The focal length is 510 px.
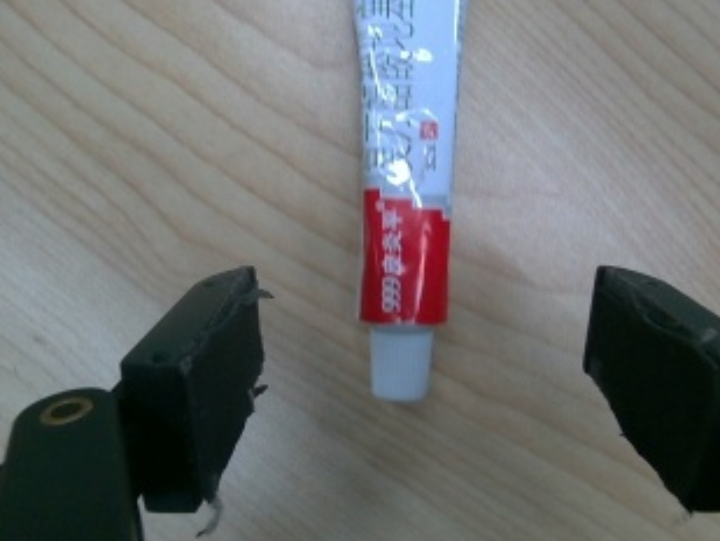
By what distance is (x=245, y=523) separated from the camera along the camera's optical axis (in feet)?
0.449

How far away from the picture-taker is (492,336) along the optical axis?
0.427ft

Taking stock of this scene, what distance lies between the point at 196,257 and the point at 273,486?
0.064 metres

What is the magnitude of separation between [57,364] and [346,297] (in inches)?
2.99

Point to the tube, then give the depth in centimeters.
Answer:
[404,169], 10.9 centimeters

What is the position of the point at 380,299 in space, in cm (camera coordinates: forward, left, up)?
(11.0, -0.5, -0.6)

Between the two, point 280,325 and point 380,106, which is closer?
point 380,106

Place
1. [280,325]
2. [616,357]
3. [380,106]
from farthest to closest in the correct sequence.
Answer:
[280,325] → [380,106] → [616,357]

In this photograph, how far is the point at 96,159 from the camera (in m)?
0.127

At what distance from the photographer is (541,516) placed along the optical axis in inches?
5.34

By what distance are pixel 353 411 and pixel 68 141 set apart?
0.097m

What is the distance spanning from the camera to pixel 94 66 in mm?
124

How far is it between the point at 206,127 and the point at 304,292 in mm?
47

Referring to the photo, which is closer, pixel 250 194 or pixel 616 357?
pixel 616 357

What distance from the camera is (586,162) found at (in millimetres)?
125

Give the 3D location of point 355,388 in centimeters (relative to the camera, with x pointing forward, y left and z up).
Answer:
(13.2, 0.1, -3.1)

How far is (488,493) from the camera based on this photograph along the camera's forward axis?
0.135 meters

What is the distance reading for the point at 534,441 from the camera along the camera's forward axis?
13.3 cm
